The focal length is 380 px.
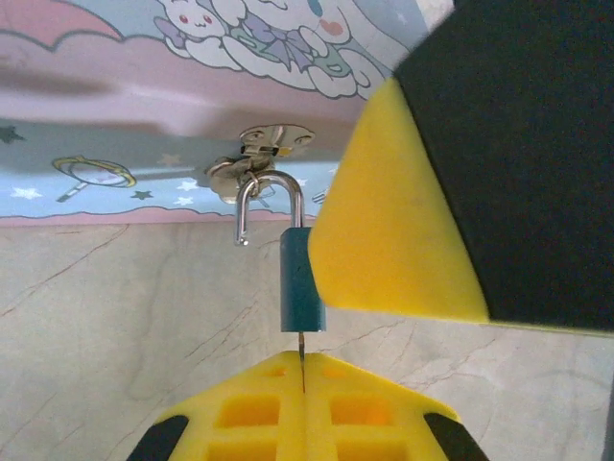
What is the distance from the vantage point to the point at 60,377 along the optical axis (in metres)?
0.109

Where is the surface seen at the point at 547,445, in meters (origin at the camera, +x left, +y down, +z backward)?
(-0.146, 0.126, -0.221)

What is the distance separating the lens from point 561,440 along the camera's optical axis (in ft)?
0.757

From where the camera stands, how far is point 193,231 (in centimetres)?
14.8

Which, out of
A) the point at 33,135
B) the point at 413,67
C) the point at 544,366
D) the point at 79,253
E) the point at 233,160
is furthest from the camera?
the point at 544,366

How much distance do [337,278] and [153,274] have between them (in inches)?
3.60

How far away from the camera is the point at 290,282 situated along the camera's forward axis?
0.093 m

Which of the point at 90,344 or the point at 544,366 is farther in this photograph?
the point at 544,366

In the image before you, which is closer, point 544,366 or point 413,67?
point 413,67

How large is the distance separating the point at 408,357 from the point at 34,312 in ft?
0.515

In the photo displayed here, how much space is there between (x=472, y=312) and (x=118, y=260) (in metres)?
0.120

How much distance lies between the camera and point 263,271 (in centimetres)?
15.9

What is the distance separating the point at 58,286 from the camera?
4.58 inches

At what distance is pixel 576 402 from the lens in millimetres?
255

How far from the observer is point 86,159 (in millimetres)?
88

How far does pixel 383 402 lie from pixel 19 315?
0.105 meters

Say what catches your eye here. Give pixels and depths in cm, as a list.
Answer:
- padlock [299, 279]: 9.3 cm
- key [302, 347]: 9.6 cm

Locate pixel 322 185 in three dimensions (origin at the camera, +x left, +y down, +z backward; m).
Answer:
(-0.008, -0.016, -0.134)
